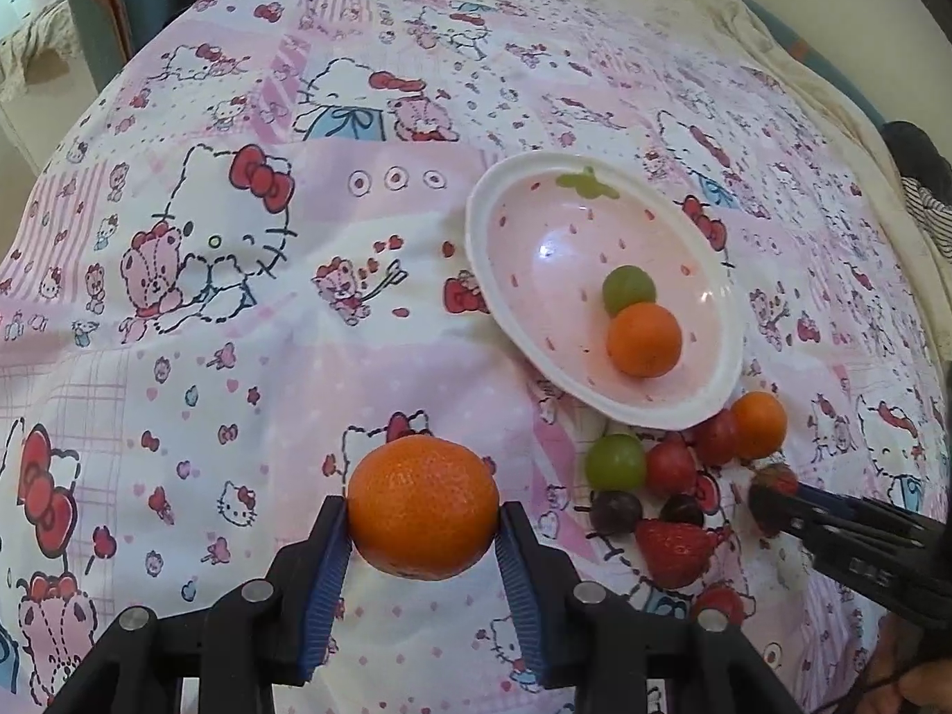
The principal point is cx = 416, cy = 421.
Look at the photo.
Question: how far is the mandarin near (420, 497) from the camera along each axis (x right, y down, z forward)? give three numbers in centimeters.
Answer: (0.0, 2.3, 10.2)

